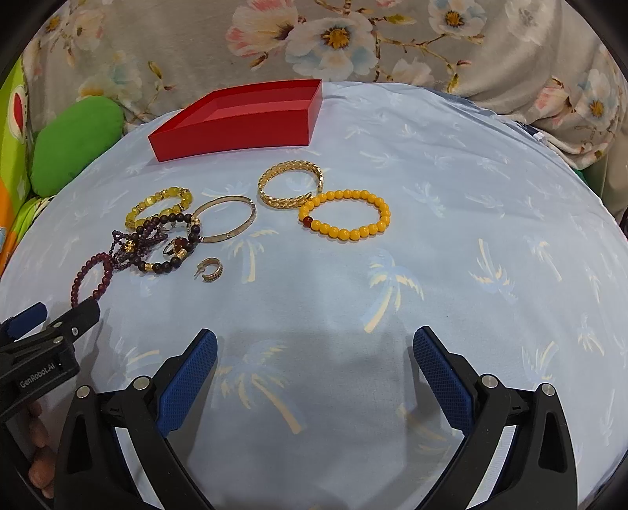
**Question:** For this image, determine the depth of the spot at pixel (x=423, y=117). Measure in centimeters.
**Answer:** Roughly 36.9 cm.

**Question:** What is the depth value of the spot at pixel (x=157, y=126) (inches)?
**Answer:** Roughly 16.3 in.

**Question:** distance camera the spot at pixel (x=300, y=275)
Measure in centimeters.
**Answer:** Roughly 15.1 cm.

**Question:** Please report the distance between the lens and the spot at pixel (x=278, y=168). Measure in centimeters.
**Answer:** Roughly 21.9 cm.

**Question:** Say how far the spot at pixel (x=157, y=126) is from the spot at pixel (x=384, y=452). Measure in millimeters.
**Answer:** Roughly 663 mm.

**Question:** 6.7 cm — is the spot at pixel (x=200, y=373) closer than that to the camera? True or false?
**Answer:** False.

